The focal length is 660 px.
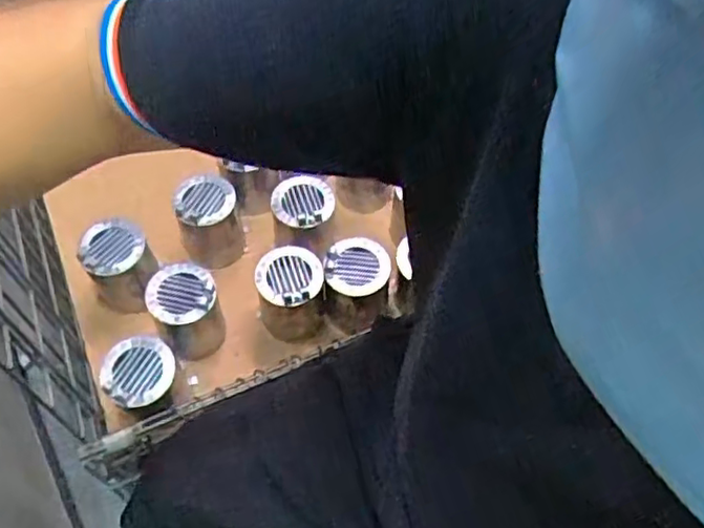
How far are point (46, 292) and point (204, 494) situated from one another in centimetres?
37.8

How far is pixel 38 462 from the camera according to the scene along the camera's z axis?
0.999 metres

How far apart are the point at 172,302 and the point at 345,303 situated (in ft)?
0.712

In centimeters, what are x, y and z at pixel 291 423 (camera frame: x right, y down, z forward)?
(-6.5, 17.1, 70.6)

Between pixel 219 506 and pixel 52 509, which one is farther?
pixel 52 509

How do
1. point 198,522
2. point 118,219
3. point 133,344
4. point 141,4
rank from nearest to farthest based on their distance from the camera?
point 141,4
point 198,522
point 133,344
point 118,219

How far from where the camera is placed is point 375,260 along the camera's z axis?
855mm

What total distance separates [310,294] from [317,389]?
144mm

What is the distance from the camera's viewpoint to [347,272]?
0.845m

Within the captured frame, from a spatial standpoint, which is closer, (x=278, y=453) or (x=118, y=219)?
(x=278, y=453)

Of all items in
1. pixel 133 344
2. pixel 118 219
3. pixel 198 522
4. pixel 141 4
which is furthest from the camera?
pixel 118 219

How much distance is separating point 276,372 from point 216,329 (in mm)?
152

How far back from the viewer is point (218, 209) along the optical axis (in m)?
0.896

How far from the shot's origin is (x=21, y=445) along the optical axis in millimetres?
965

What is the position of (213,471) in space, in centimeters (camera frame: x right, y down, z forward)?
(-13.9, 20.9, 66.2)

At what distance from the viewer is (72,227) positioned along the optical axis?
870mm

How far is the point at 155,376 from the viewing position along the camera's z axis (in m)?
0.782

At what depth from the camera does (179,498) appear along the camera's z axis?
643 mm

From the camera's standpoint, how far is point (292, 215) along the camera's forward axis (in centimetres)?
87.7

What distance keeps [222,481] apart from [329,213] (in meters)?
0.374

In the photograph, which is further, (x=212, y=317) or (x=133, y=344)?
(x=212, y=317)

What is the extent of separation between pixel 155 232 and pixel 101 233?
0.110 m

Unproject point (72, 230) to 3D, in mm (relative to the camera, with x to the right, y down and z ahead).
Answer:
(-369, -44, 873)
